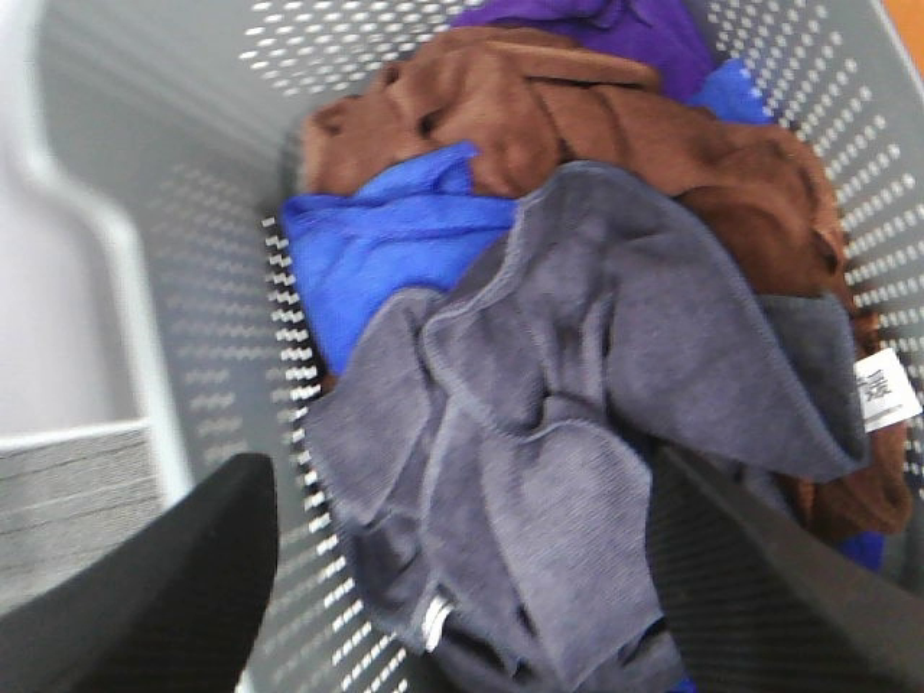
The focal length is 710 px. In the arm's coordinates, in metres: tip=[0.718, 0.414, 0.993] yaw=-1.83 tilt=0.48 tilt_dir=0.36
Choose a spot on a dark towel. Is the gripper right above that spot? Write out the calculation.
Dark towel: pixel (579, 432)
Spot straight below the gripper: (574, 406)
Error right in the picture ≈ 0.004 m
Error up in the picture ≈ -0.009 m
Picture right, in the arm's axes = (cos(yaw), sin(yaw)) = (cos(-1.83), sin(-1.83)) = (-0.256, -0.967)
Picture up, in the arm's axes = (-sin(yaw), cos(yaw)) = (0.967, -0.256)
Move = error right × picture right + error up × picture up = 0.004 × (-0.256, -0.967) + (-0.009) × (0.967, -0.256) = (-0.010, -0.002) m
Goal = tip + move = (0.718, 0.414) + (-0.010, -0.002) = (0.708, 0.412) m
Length of the move = √((-0.010)² + (-0.002)²) = 0.010 m
Lined up (within 0.02 m)? 0.010 < 0.02, so yes
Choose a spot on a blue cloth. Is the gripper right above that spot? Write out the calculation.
Blue cloth: pixel (389, 246)
Spot straight below the gripper: (574, 406)
Error right in the picture ≈ -0.089 m
Error up in the picture ≈ 0.070 m
Picture right, in the arm's axes = (cos(yaw), sin(yaw)) = (cos(-1.83), sin(-1.83)) = (-0.256, -0.967)
Picture up, in the arm's axes = (-sin(yaw), cos(yaw)) = (0.967, -0.256)
Move = error right × picture right + error up × picture up = -0.089 × (-0.256, -0.967) + 0.070 × (0.967, -0.256) = (0.090, 0.068) m
Goal = tip + move = (0.718, 0.414) + (0.090, 0.068) = (0.808, 0.482) m
Length of the move = √(0.090² + 0.068²) = 0.113 m
Lined up (within 0.02 m)? 0.113 ≥ 0.02, so no
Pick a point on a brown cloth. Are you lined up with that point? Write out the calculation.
Brown cloth: pixel (579, 116)
Spot straight below the gripper: (574, 406)
Error right in the picture ≈ -0.003 m
Error up in the picture ≈ 0.129 m
Picture right, in the arm's axes = (cos(yaw), sin(yaw)) = (cos(-1.83), sin(-1.83)) = (-0.256, -0.967)
Picture up, in the arm's axes = (-sin(yaw), cos(yaw)) = (0.967, -0.256)
Move = error right × picture right + error up × picture up = -0.003 × (-0.256, -0.967) + 0.129 × (0.967, -0.256) = (0.126, -0.030) m
Goal = tip + move = (0.718, 0.414) + (0.126, -0.030) = (0.844, 0.384) m
Length of the move = √(0.126² + (-0.030)²) = 0.130 m
Lined up (within 0.02 m)? 0.130 ≥ 0.02, so no
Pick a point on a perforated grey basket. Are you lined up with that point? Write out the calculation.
Perforated grey basket: pixel (188, 218)
Spot straight below the gripper: (574, 406)
Error right in the picture ≈ -0.164 m
Error up in the picture ≈ 0.076 m
Picture right, in the arm's axes = (cos(yaw), sin(yaw)) = (cos(-1.83), sin(-1.83)) = (-0.256, -0.967)
Picture up, in the arm's axes = (-sin(yaw), cos(yaw)) = (0.967, -0.256)
Move = error right × picture right + error up × picture up = -0.164 × (-0.256, -0.967) + 0.076 × (0.967, -0.256) = (0.115, 0.139) m
Goal = tip + move = (0.718, 0.414) + (0.115, 0.139) = (0.833, 0.553) m
Length of the move = √(0.115² + 0.139²) = 0.180 m
Lined up (within 0.02 m)? 0.180 ≥ 0.02, so no
